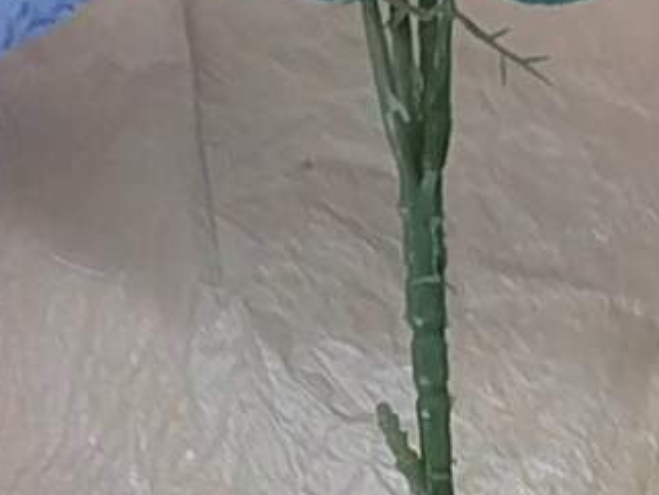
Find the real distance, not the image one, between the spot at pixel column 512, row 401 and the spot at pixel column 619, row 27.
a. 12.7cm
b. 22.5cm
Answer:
a
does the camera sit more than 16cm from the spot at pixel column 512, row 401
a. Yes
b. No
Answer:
a
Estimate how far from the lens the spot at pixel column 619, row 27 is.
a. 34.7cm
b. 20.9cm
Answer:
b
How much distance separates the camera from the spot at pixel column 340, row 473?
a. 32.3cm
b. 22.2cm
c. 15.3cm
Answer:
b
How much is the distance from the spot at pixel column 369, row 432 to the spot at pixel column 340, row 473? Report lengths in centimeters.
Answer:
1.8cm
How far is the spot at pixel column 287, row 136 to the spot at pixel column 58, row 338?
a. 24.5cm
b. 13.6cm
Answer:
b
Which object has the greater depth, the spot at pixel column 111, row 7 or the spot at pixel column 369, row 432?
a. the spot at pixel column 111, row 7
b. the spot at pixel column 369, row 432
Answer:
a
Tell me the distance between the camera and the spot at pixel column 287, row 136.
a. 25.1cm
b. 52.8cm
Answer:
a
